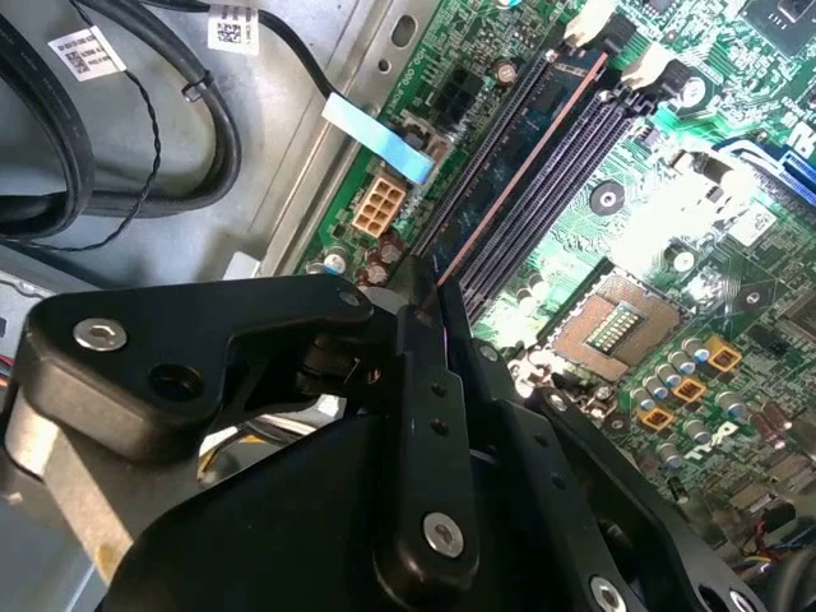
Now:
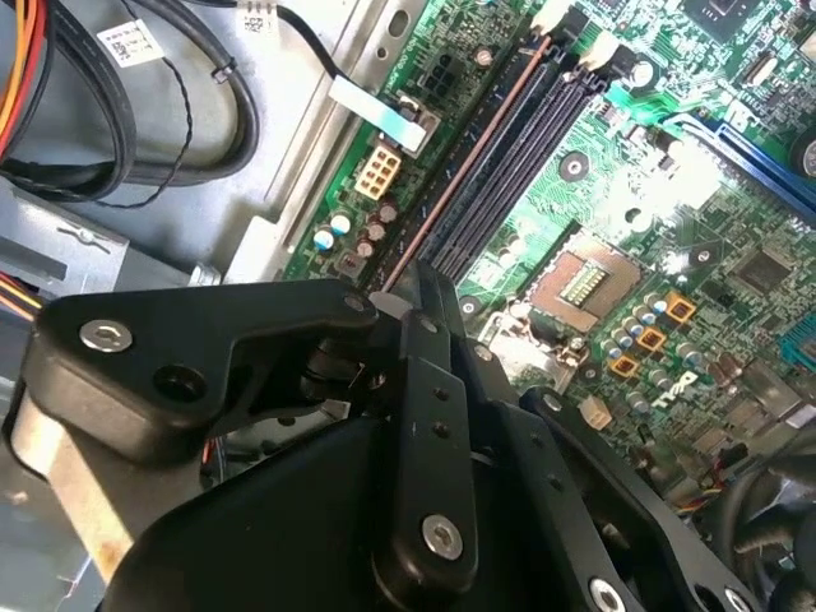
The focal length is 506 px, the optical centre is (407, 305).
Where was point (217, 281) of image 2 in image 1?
hidden
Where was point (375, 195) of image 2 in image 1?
[375, 232]
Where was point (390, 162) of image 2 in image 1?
[393, 194]
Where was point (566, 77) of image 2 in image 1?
[603, 96]
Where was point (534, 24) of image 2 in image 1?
[568, 34]
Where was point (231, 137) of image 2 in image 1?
[209, 161]
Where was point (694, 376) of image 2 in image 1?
[734, 427]
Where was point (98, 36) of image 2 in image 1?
[50, 45]
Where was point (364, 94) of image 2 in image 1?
[362, 116]
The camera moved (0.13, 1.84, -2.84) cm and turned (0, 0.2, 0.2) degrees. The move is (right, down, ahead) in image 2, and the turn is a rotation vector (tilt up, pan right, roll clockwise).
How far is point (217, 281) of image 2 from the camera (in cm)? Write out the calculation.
Same point in image 1: hidden, so can't triangulate
Depth ≈ 22.2 cm
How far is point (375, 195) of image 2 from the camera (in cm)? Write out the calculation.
Same point in image 1: (375, 232)
Lens distortion: small
Without the rotation = (375, 232) rotated by (0, -0.2, -0.2) degrees = (373, 232)
Disparity in y = 232 - 195 = 37 px
Pixels from centre = 232 - 305 = -73 px
Depth = (focal length * move down - pixels from centre * move ahead) / disparity = (506 * 1.84 - (-73) * (-2.84)) / 37 = (931.04 - 207.32) / 37 = 723.72 / 37 = 19.6 cm
